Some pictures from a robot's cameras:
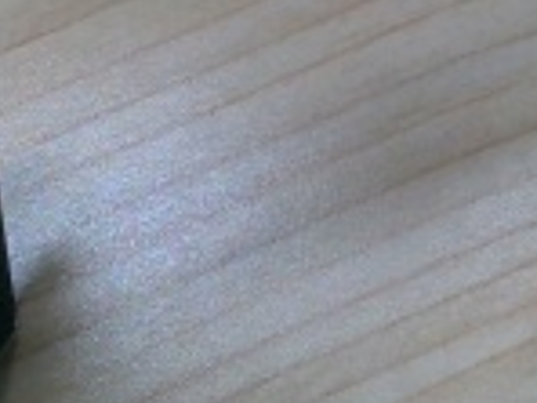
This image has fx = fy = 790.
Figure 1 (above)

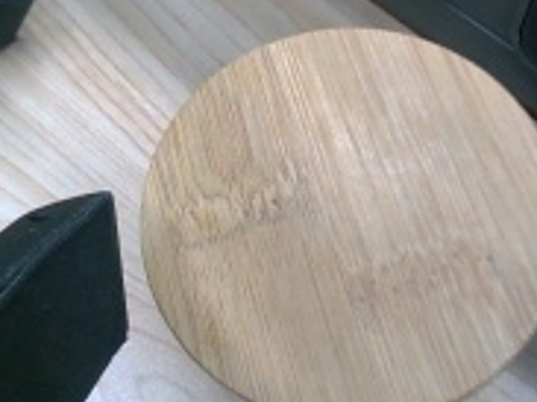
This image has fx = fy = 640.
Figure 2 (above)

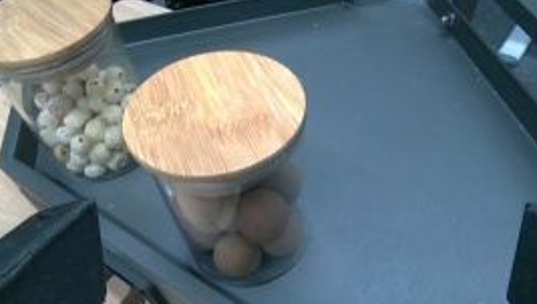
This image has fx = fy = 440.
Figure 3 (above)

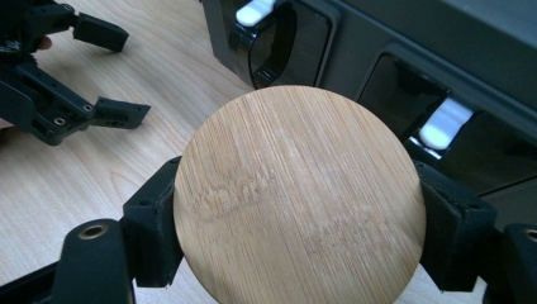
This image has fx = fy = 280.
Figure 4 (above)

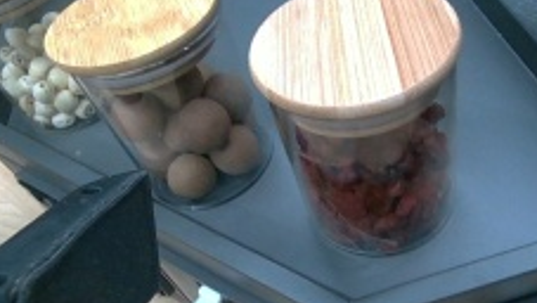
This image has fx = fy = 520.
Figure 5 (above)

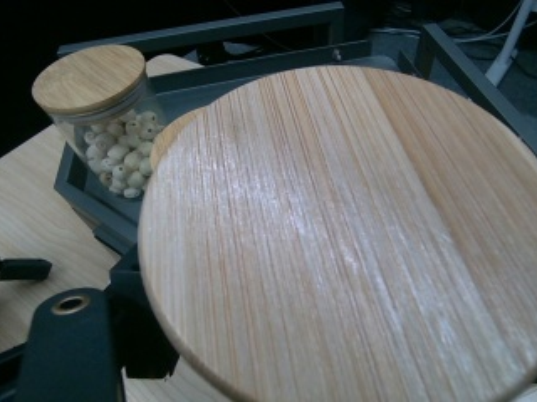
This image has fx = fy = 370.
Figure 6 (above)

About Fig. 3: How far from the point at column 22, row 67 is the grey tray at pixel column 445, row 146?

about 8.4 inches

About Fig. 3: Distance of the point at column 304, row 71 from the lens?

about 11.8 inches

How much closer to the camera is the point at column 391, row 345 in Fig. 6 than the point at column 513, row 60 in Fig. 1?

3.4 inches

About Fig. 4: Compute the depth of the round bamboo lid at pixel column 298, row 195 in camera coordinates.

about 2.9 inches

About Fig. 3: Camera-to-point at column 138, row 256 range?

about 7.6 inches

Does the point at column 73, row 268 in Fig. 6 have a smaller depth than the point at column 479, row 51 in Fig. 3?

no

